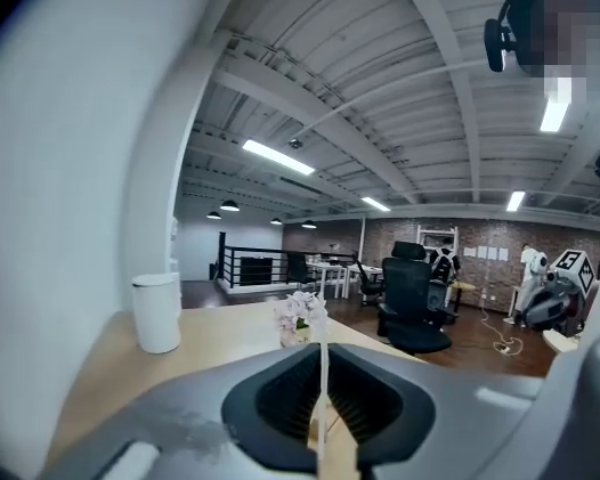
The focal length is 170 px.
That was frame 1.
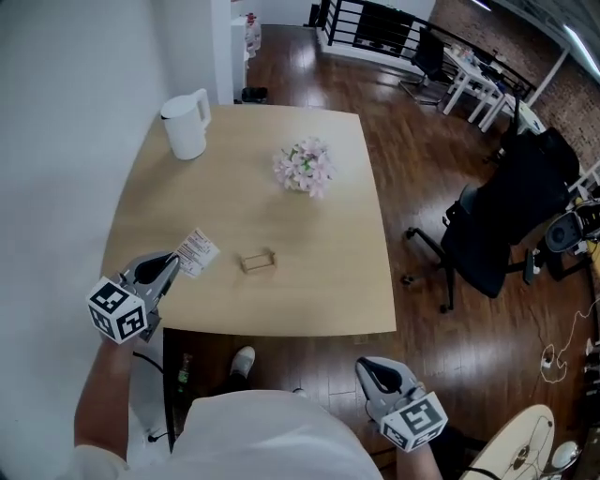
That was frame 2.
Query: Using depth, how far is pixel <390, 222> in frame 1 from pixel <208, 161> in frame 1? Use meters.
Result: ~4.64 meters.
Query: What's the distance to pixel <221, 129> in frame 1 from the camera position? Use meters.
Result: ~2.50 meters.
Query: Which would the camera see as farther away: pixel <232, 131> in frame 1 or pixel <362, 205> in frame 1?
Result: Pixel <362, 205> in frame 1.
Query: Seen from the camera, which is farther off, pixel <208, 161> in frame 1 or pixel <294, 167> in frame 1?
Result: Pixel <208, 161> in frame 1.
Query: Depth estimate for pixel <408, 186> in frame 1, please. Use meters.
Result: ~3.23 meters.
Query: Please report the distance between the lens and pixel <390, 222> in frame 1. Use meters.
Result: ~4.15 meters.
